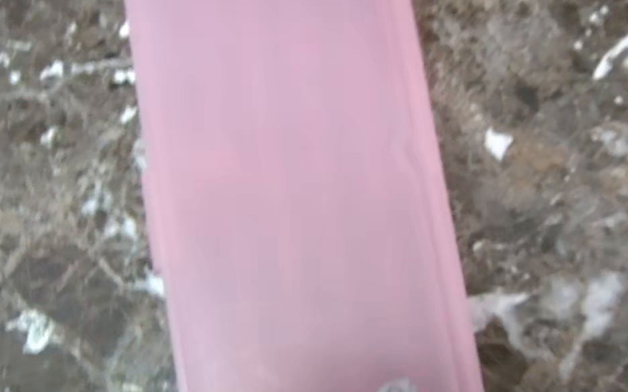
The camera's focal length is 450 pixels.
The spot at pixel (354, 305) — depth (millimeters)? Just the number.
113
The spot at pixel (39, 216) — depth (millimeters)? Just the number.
156
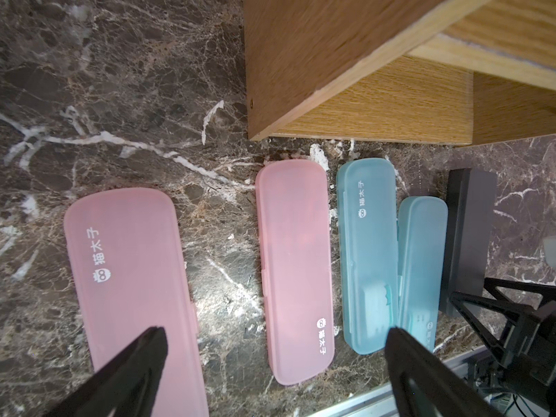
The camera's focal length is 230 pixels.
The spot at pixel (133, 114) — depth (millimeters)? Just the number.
189
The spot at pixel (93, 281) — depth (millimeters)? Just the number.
168
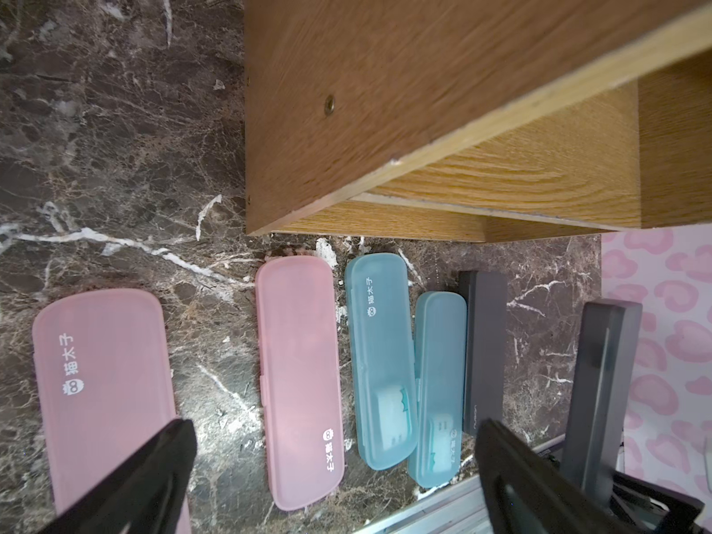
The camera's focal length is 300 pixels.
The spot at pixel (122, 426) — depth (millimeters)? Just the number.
200
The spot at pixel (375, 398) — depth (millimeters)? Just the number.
321
